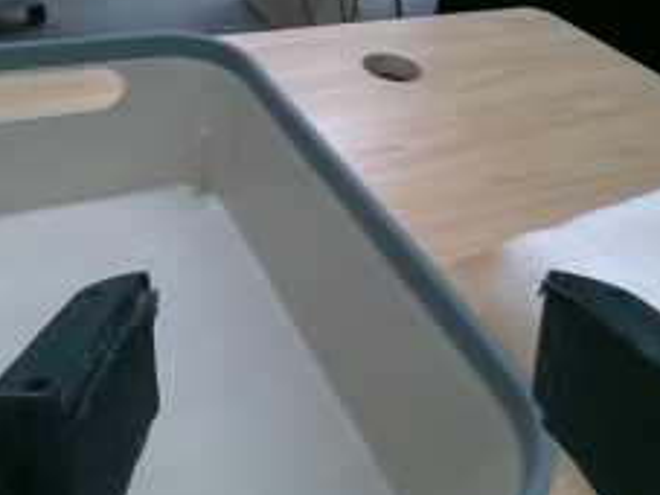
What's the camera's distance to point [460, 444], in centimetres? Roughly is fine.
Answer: Approximately 20 cm.
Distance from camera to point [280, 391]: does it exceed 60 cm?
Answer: No
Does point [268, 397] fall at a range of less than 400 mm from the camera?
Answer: Yes
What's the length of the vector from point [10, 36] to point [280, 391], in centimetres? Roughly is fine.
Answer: I get 173 cm.
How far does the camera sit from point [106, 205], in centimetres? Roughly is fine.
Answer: It's roughly 33 cm from the lens.
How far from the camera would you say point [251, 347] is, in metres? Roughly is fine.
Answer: Roughly 0.28 m from the viewpoint.
